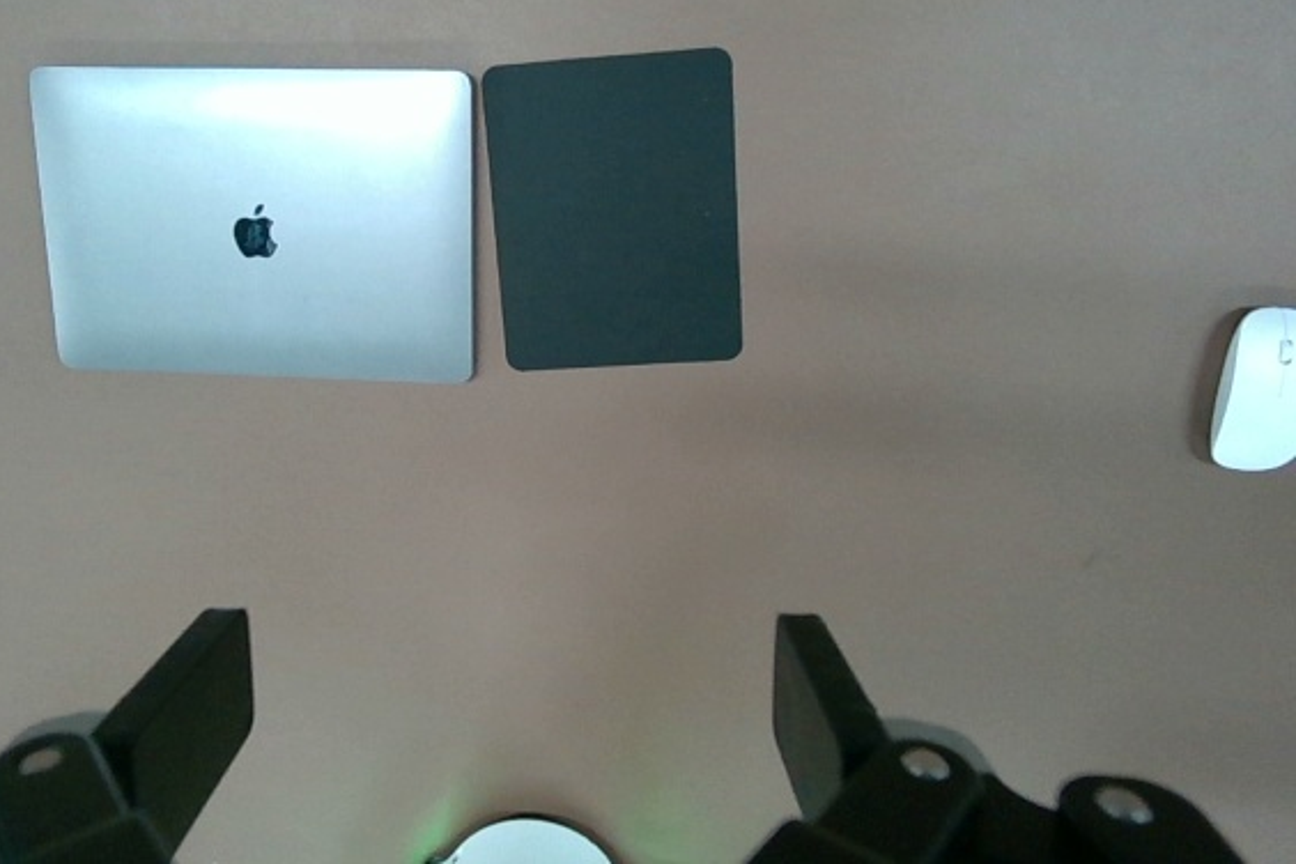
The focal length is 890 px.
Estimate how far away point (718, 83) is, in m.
0.580
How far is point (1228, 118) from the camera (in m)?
0.567
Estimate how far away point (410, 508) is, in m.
0.657
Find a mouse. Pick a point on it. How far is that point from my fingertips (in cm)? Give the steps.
Where the fingertips would meet: at (512, 659), depth ≈ 16.4 cm
Mouse: at (1253, 433), depth ≈ 58.5 cm
Ahead = object depth − fingertip depth = 58.5 − 16.4 = 42.1 cm
Right of the fingertips ≈ 46.5 cm
Down from the fingertips ≈ 1.1 cm
Straight-line distance = √(ahead² + right² + down²) = √(42.1² + 46.5² + 1.1²) = 62.7 cm
